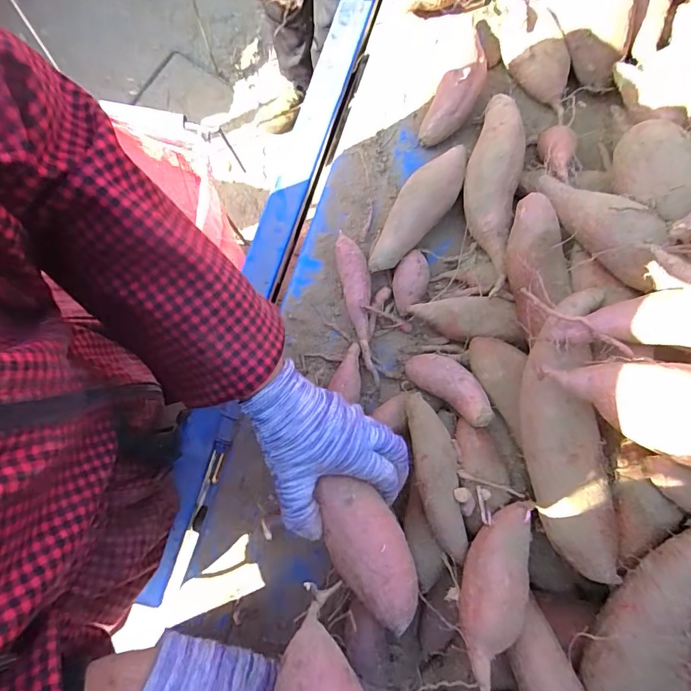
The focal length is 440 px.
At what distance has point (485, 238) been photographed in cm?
45.3

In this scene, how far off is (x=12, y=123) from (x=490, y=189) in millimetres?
389

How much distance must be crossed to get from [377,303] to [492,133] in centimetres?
21.0

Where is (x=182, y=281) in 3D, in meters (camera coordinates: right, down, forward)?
(-0.105, -0.041, 0.283)

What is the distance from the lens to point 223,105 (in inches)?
60.04

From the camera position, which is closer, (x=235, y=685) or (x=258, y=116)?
(x=235, y=685)

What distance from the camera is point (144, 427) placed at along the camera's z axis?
42.4cm

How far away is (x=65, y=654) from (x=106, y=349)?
0.26 metres

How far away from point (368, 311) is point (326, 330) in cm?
5.4

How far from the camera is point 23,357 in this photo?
0.662ft

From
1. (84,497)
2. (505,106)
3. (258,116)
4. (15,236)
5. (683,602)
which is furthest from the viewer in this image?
(258,116)

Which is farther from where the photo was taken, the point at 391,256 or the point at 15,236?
the point at 391,256

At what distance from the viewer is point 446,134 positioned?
0.49 meters

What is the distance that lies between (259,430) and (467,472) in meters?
0.18

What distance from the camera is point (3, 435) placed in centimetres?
19.5

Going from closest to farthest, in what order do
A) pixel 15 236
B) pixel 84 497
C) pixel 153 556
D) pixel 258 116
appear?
1. pixel 15 236
2. pixel 84 497
3. pixel 153 556
4. pixel 258 116

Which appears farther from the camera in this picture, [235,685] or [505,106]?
[505,106]

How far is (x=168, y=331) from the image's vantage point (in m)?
0.29

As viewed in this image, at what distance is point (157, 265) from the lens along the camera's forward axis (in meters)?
0.28

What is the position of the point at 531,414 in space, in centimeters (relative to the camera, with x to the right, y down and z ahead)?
(15.1, 5.6, 35.6)

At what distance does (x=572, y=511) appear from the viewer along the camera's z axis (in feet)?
1.08

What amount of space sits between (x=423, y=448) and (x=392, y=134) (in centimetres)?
36.2

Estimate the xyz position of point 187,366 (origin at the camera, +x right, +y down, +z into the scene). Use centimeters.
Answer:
(-11.2, 1.5, 31.0)
